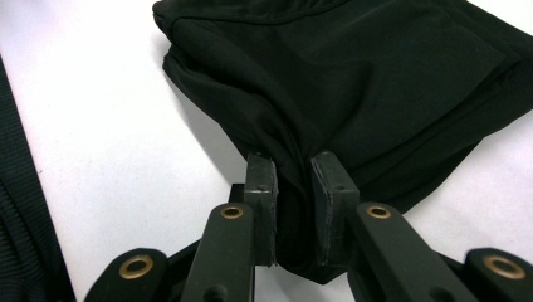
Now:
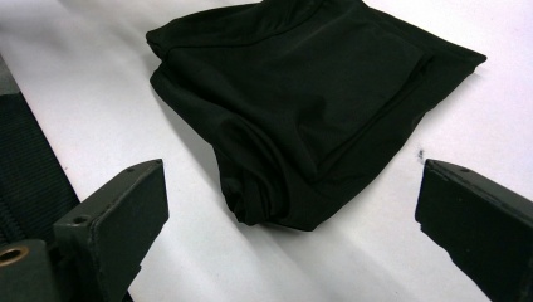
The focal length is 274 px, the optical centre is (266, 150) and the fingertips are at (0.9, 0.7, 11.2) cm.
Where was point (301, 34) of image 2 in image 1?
[342, 20]
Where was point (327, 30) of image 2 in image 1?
[377, 17]
